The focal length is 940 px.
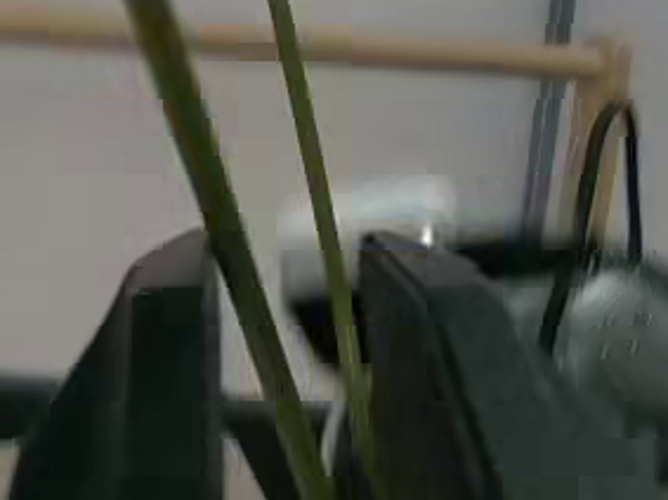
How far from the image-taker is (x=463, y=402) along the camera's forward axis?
2.89 inches

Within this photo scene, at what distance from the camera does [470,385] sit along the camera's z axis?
0.075 m

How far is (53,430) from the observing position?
2.74 inches

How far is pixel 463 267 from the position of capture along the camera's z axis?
9.1 cm

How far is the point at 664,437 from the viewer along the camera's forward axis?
0.349m
